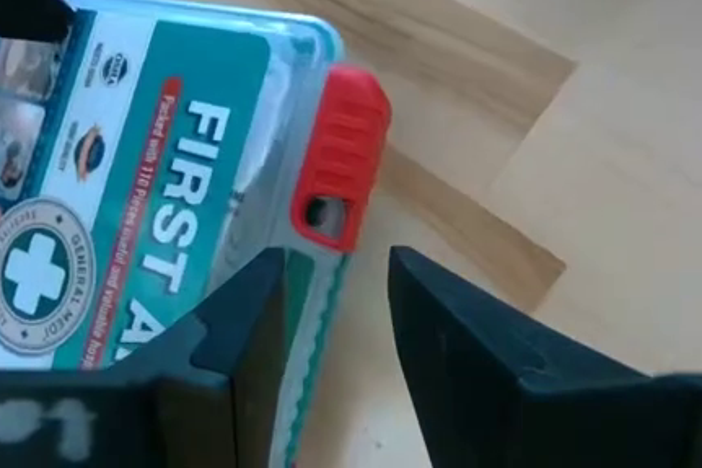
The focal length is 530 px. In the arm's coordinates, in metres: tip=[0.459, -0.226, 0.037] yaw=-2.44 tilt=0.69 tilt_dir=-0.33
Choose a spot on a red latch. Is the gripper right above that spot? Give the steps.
Red latch: at (341, 149)
Going straight down, the gripper lands at: (381, 278)
Gap right in the picture: about 0.002 m
Gap up in the picture: about 0.026 m
Picture right, in the arm's axes = (cos(yaw), sin(yaw)) = (cos(-2.44), sin(-2.44)) = (-0.764, -0.645)
Picture up, in the arm's axes = (-sin(yaw), cos(yaw)) = (0.645, -0.764)
Move = gap right * picture right + gap up * picture up = 0.002 * (-0.764, -0.645) + 0.026 * (0.645, -0.764) = (0.015, -0.021) m
Target = tip + move = (0.459, -0.226) + (0.015, -0.021) = (0.474, -0.247) m
Length of the move = sqrt(0.015^2 + (-0.021)^2) = 0.026 m
Lined up (within 0.02 m)? 0.026 >= 0.02, so no
